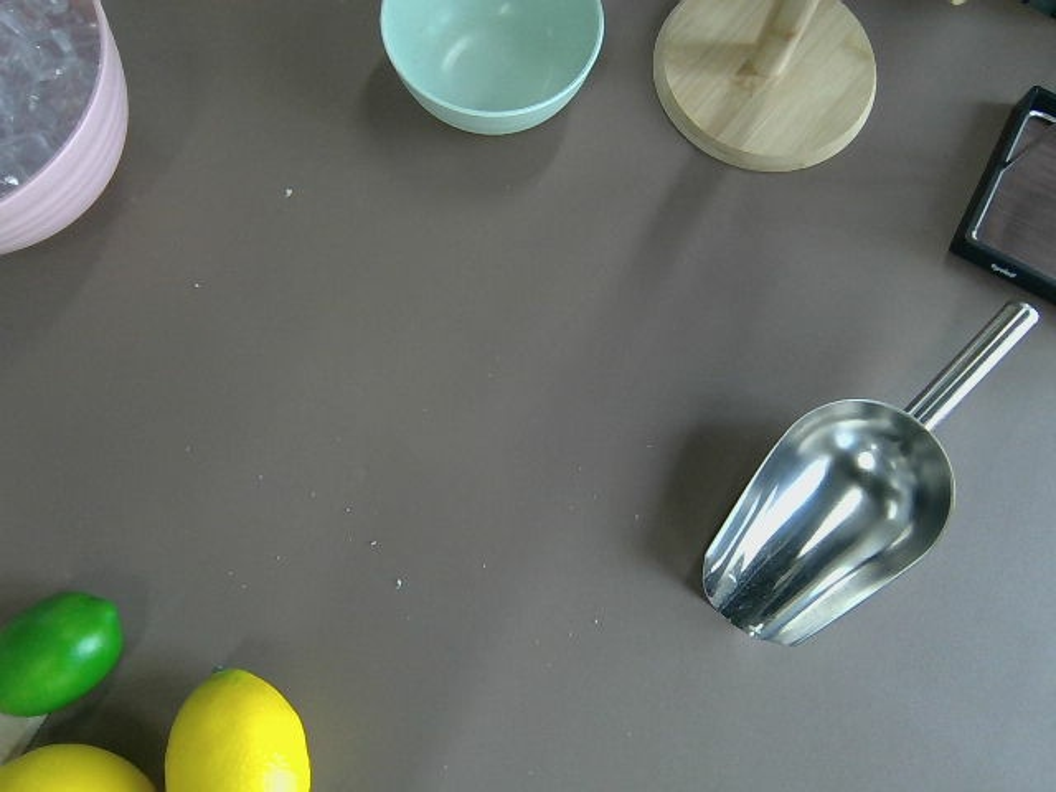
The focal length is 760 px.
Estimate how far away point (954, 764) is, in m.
0.418
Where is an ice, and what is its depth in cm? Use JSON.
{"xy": [50, 37], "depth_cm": 43.9}
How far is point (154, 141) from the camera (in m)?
0.495
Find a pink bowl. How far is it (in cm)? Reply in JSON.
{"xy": [68, 185], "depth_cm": 40.8}
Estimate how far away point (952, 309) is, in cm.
48.3
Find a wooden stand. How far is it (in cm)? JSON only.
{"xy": [764, 81], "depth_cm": 50.6}
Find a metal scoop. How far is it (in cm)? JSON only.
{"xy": [848, 499], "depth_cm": 43.1}
